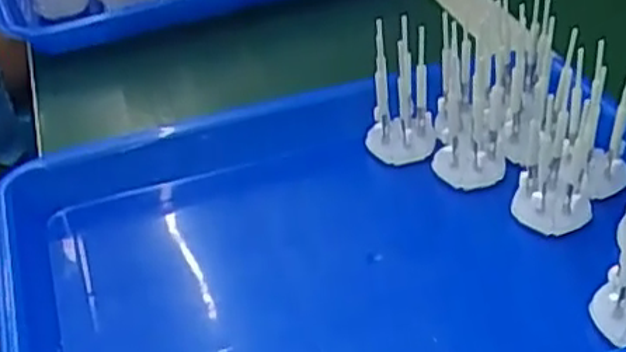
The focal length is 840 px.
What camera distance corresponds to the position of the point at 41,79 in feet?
1.991

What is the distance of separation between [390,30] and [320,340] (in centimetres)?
17.2

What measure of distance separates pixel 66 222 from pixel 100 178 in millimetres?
29

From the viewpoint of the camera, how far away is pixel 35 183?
0.449m

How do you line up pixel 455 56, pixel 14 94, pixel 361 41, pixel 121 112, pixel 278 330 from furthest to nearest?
1. pixel 14 94
2. pixel 361 41
3. pixel 121 112
4. pixel 455 56
5. pixel 278 330

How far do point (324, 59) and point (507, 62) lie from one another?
0.245m

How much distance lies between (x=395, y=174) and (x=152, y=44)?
0.255 metres

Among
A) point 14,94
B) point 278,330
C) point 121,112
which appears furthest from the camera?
point 14,94

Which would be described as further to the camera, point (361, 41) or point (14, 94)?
point (14, 94)

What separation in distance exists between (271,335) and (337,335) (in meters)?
0.031

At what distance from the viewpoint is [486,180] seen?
444 millimetres

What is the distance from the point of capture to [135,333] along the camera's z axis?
39.8 centimetres

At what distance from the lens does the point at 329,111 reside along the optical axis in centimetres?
47.6

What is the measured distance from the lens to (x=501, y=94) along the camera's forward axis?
454mm

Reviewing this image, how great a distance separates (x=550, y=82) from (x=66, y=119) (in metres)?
0.345

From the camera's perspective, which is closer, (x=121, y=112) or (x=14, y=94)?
(x=121, y=112)

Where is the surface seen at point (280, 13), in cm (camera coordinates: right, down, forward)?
(-2.3, -11.8, 62.0)

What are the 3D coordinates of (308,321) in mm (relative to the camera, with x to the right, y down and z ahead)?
(-2, 66, 379)

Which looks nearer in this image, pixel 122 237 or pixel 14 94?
pixel 122 237

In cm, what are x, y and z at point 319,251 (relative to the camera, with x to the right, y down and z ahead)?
(0.4, 3.8, 42.0)

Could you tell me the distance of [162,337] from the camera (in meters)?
0.392

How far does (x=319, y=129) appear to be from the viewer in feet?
1.565

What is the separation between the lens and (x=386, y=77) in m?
0.466
